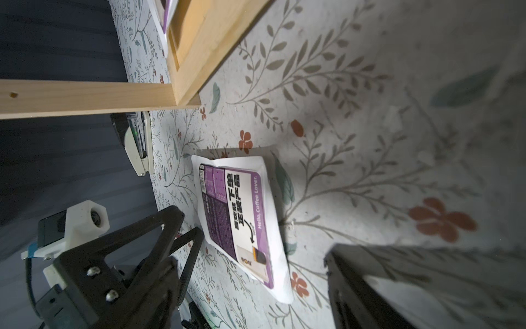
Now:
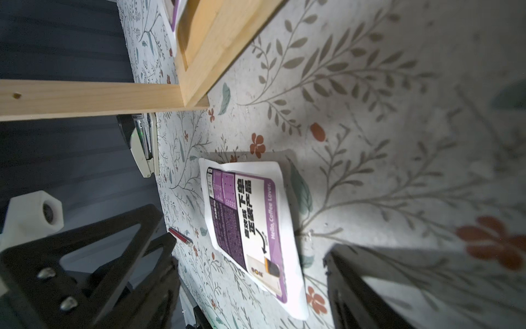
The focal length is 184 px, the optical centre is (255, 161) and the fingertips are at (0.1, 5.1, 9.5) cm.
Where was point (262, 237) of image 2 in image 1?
[250, 228]
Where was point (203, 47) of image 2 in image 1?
[193, 49]
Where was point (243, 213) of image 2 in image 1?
[232, 206]
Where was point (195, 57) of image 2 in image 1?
[186, 58]
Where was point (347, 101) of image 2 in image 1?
[321, 99]
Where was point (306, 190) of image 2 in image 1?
[289, 182]
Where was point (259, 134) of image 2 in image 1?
[247, 131]
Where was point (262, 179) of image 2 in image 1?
[249, 172]
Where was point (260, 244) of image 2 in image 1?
[249, 235]
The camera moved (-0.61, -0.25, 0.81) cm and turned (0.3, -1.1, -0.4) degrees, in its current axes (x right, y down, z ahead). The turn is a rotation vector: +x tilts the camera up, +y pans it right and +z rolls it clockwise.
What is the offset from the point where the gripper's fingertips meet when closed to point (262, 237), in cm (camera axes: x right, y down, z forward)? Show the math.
Match in image 1: (250, 228)
Lens distortion: small
Without the rotation = (250, 228) rotated by (-0.3, 1.1, 0.4) degrees = (253, 229)
Shift in x = 253 - 262 = -9 px, too small to triangulate
Depth by eye ≈ 12.8 cm
Right of the camera ≈ 0.5 cm
Down from the camera ≈ 4.9 cm
From the fingertips = (right, down, depth) - fingertips = (0.5, 4.9, 12.8) - (0.1, 5.1, 9.5) = (0.4, -0.2, 3.3) cm
If I closed now, would that point be between the fingertips? no
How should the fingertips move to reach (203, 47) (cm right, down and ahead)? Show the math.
Match in image 1: (193, 49)
Lens distortion: small
Without the rotation = (193, 49) rotated by (-0.3, 1.1, 0.4) degrees = (198, 51)
Shift in x = 198 - 203 = -5 px, too small to triangulate
Depth by eye ≈ 11.7 cm
Right of the camera ≈ -3.3 cm
Down from the camera ≈ -6.7 cm
From the fingertips = (right, down, depth) - fingertips = (-3.3, -6.7, 11.7) - (0.1, 5.1, 9.5) = (-3.4, -11.8, 2.2) cm
If I closed now, would that point be between the fingertips? no
